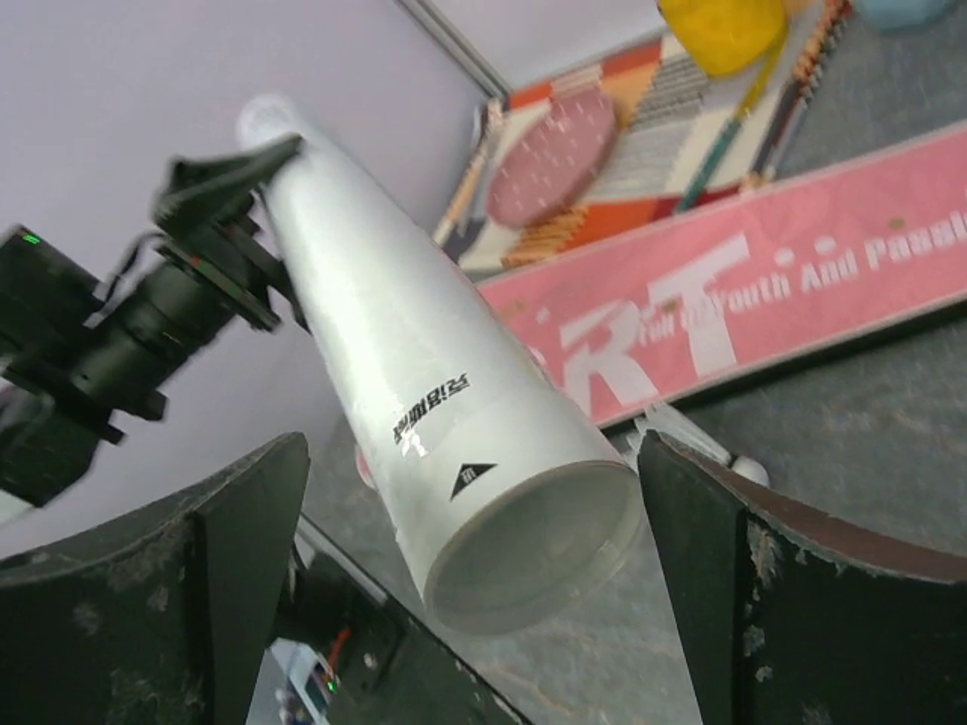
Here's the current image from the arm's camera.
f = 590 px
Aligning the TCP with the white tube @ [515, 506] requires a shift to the right.
